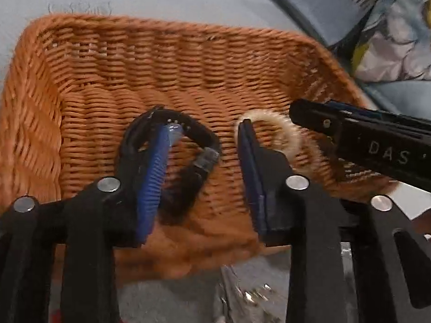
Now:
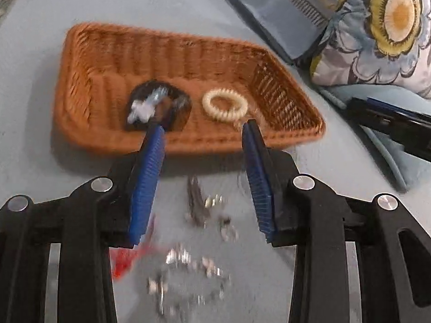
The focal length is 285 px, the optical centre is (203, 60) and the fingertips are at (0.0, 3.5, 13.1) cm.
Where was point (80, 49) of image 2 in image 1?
[43, 56]
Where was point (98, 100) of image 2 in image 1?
[75, 132]
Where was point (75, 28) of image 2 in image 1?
[35, 25]
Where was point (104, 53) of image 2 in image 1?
[84, 58]
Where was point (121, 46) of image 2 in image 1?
[108, 47]
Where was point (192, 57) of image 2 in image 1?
[215, 58]
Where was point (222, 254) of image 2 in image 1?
out of view
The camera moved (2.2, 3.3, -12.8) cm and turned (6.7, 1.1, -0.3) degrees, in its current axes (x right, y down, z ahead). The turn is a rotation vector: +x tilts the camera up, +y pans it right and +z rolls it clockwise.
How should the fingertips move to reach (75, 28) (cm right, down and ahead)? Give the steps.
Match in image 1: (35, 25)
Lens distortion: too large to triangulate
Estimated depth ≈ 31.3 cm
Right of the camera ≈ -15.2 cm
Down from the camera ≈ -3.8 cm
Offset = (right, down, depth) - fingertips = (-15.2, -3.8, 31.3) - (0.0, 3.5, 13.1) = (-15.2, -7.3, 18.2) cm
Would closing now pinch that exact spot? no
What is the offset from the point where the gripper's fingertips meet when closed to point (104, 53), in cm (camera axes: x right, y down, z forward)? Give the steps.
Match in image 1: (84, 58)
Lens distortion: small
Corrected for the turn = (84, 58) rotated by (-6.7, -1.1, 0.3) degrees = (77, 91)
Parallax in y = 91 - 53 = 38 px
Pixels from centre = 91 - 60 = 31 px
Depth = (focal length · move down - pixels from centre · move ahead) / parallax = (285 · 3.3 - 31 · (-12.8)) / 38 = (940.5 - (-396.8)) / 38 = 1337.3 / 38 = 35.2 cm
Right of the camera ≈ -12.8 cm
Down from the camera ≈ -0.9 cm
Offset = (right, down, depth) - fingertips = (-12.8, -0.9, 35.2) - (0.0, 3.5, 13.1) = (-12.8, -4.4, 22.1) cm
Would closing now pinch that exact spot? no
